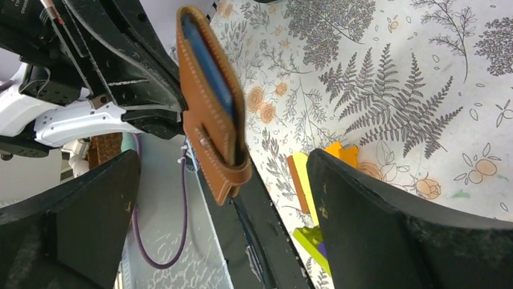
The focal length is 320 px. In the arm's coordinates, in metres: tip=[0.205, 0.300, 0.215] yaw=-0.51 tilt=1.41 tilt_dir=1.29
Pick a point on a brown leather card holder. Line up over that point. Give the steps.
Brown leather card holder: pixel (214, 132)
Going straight down, the gripper lands at: (437, 196)
Error right in the image: about -0.016 m
Error up in the image: about 0.016 m
Image right, in the arm's axes = (cos(yaw), sin(yaw)) = (cos(-0.51), sin(-0.51)) = (0.873, -0.488)
Image up, in the arm's axes = (-sin(yaw), cos(yaw)) = (0.488, 0.873)
Move = error right * image right + error up * image up = -0.016 * (0.873, -0.488) + 0.016 * (0.488, 0.873) = (-0.006, 0.022) m
Target = tip + move = (0.205, 0.300) + (-0.006, 0.022) = (0.199, 0.322) m
Distance to move = sqrt((-0.006)^2 + 0.022^2) = 0.023 m
Lined up before moving (within 0.02 m)? 0.023 >= 0.02, so no
